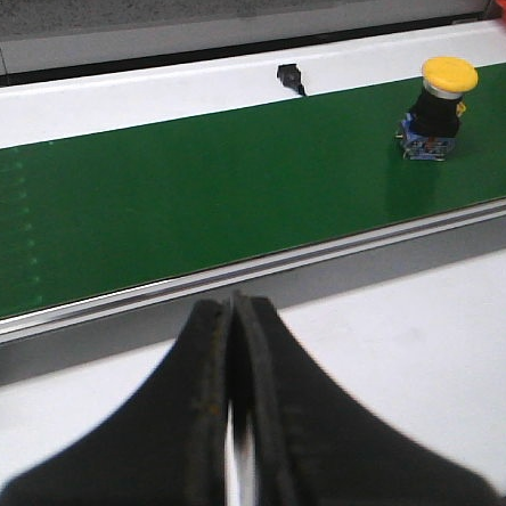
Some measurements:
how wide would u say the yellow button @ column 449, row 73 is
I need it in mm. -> Just about 36 millimeters.
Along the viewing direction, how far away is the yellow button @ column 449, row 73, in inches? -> Looks like 15.2 inches.
